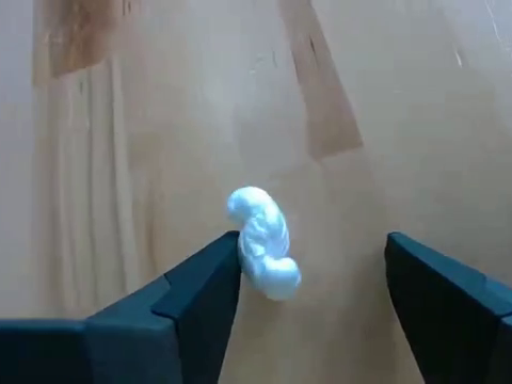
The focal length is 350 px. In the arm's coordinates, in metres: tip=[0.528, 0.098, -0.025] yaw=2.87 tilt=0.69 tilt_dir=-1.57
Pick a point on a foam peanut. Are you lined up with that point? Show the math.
Foam peanut: at (262, 256)
Going straight down, the gripper lands at: (325, 252)
Gap right in the image: about -0.018 m
Gap up in the image: about -0.002 m
Image right, in the arm's axes = (cos(yaw), sin(yaw)) = (cos(2.87), sin(2.87)) = (-0.963, 0.268)
Image up, in the arm's axes = (-sin(yaw), cos(yaw)) = (-0.268, -0.963)
Move = gap right * image right + gap up * image up = -0.018 * (-0.963, 0.268) + (-0.002) * (-0.268, -0.963) = (0.018, -0.003) m
Goal = tip + move = (0.528, 0.098) + (0.018, -0.003) = (0.546, 0.095) m
Length of the move = sqrt(0.018^2 + (-0.003)^2) = 0.018 m
Lined up (within 0.02 m)? 0.018 < 0.02, so yes
